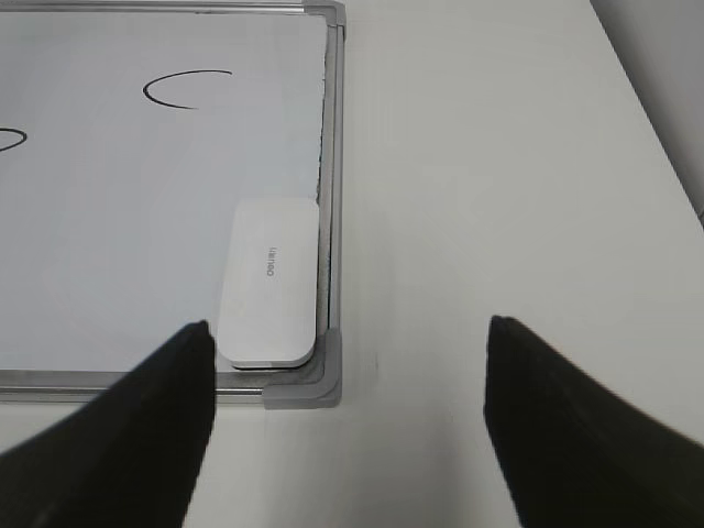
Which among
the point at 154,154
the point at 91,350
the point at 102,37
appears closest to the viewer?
the point at 91,350

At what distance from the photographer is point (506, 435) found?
10.9 centimetres

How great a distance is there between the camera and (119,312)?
1.222ft

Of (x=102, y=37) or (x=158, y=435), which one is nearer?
(x=158, y=435)

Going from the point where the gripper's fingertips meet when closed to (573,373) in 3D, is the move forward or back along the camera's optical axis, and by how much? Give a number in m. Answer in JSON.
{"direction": "back", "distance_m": 0.026}

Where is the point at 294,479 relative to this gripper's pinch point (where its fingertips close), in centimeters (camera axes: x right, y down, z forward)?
(-3.4, 11.1, 19.4)

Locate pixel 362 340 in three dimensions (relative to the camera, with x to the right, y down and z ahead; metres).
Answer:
(0.005, 0.066, 0.368)

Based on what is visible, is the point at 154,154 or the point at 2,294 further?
the point at 154,154

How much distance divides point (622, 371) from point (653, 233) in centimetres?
12.8

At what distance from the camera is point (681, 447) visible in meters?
0.07

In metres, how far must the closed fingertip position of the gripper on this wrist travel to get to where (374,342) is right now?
0.25

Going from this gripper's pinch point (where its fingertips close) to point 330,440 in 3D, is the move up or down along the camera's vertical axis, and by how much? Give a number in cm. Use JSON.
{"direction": "down", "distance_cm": 9.4}

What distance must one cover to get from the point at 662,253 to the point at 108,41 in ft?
1.81

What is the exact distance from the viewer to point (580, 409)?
8.3cm

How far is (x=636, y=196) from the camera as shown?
1.473ft

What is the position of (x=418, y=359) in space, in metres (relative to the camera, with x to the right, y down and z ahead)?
(0.043, 0.077, 0.360)

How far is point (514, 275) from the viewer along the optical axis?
40.0 centimetres

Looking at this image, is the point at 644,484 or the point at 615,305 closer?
the point at 644,484

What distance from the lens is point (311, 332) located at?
339mm

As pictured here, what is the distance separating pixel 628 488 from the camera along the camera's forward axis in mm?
66

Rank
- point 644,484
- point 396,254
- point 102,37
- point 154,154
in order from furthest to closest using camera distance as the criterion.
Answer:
point 102,37 > point 154,154 > point 396,254 > point 644,484

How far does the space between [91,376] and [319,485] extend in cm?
15.9

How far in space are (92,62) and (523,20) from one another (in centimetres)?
45.4

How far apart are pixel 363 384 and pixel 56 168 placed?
0.31 meters

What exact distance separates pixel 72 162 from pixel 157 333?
7.50 inches

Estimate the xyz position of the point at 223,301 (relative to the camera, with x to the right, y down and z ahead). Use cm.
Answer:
(-8.6, 3.8, 35.5)

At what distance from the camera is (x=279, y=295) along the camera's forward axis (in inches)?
14.35
